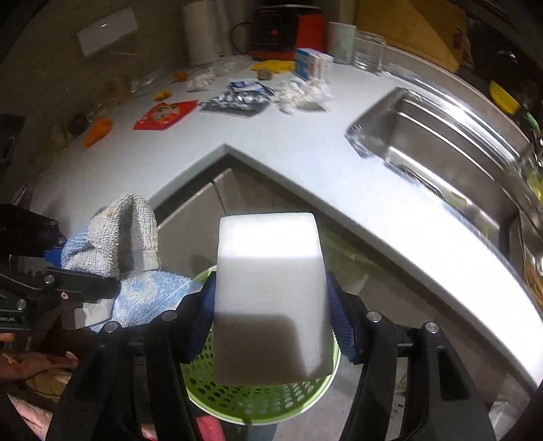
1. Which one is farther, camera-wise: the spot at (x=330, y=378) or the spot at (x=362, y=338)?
the spot at (x=330, y=378)
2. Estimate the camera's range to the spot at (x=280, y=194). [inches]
10.2 inches
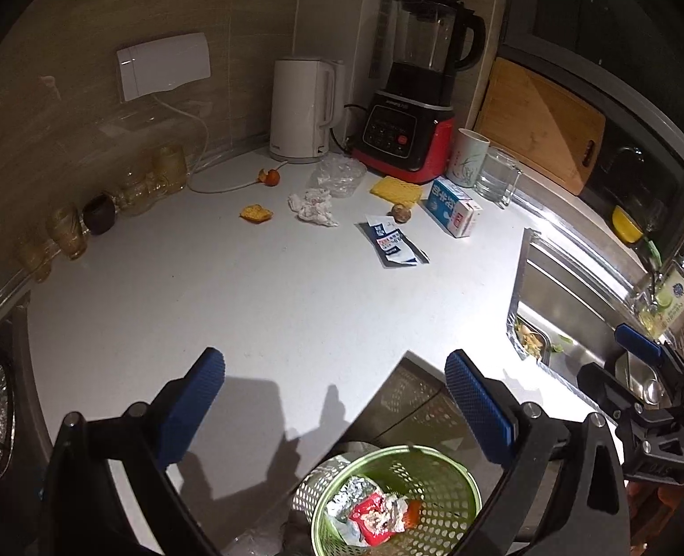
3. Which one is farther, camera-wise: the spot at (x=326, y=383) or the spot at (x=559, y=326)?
the spot at (x=559, y=326)
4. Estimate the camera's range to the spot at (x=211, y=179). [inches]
20.4 inches
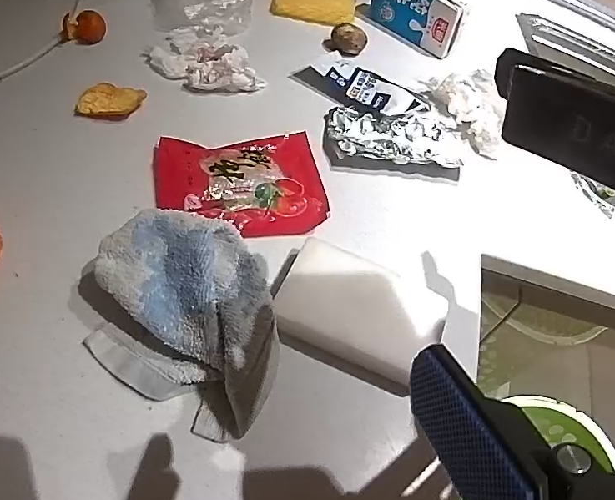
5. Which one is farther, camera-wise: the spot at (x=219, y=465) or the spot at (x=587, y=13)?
the spot at (x=587, y=13)
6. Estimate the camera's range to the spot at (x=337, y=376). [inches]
11.6 inches
